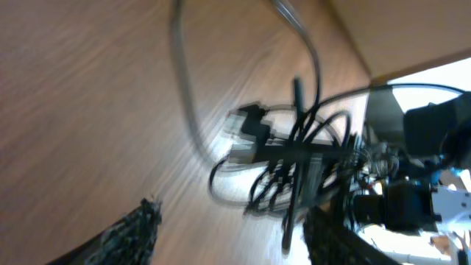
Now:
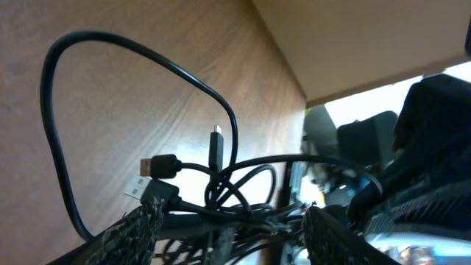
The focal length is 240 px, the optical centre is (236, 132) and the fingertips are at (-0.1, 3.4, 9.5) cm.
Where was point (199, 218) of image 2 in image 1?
[291, 147]
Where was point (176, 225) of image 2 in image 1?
[272, 152]
